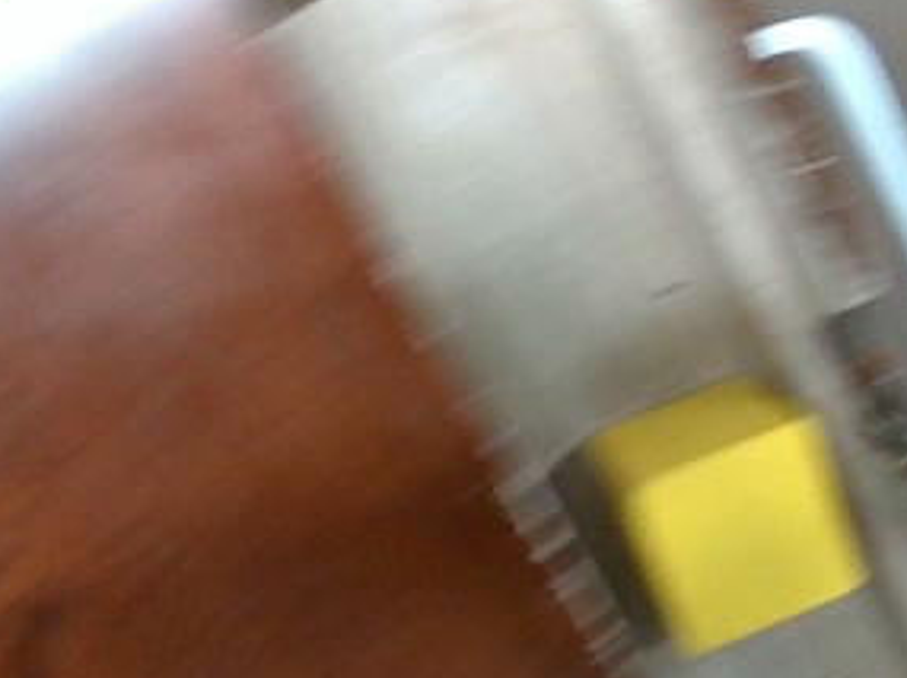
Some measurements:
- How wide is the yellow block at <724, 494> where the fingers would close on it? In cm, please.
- 5.4 cm
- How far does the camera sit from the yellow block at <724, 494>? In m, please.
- 0.302 m
